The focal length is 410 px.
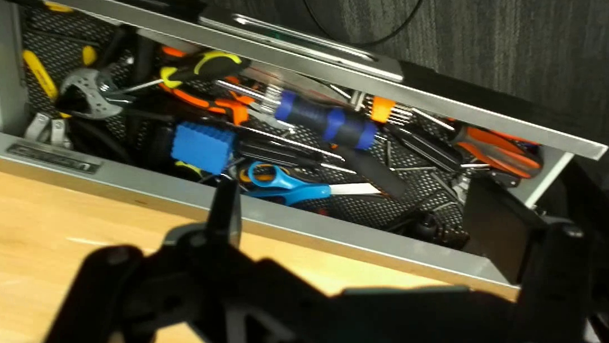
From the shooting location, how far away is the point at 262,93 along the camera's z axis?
46.2cm

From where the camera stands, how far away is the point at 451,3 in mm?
1268

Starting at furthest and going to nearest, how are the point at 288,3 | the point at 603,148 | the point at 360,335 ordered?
the point at 288,3
the point at 603,148
the point at 360,335

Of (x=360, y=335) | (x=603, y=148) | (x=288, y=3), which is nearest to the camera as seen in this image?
(x=360, y=335)

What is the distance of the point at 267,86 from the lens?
0.462 m

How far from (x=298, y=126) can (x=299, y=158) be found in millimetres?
40

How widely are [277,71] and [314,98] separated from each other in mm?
52

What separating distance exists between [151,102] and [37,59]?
0.135 meters

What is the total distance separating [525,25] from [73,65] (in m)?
1.296

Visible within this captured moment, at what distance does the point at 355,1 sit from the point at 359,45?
0.130 meters

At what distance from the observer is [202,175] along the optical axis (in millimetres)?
506

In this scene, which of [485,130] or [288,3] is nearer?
[485,130]

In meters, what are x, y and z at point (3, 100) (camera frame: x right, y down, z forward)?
(-0.336, -0.079, 0.454)

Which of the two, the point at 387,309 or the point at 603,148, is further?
the point at 603,148

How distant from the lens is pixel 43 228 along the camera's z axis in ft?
1.534

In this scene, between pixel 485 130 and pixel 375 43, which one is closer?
pixel 485 130

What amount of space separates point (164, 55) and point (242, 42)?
11.0 cm

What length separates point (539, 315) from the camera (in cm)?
8.0

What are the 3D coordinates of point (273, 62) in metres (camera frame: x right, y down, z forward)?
(-0.031, -0.109, 0.412)

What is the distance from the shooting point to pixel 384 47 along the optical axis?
1337 mm

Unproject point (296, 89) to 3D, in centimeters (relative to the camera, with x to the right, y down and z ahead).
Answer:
(-0.9, -9.2, 46.3)

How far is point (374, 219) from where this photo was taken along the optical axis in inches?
21.69

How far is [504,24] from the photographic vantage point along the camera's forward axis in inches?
51.06
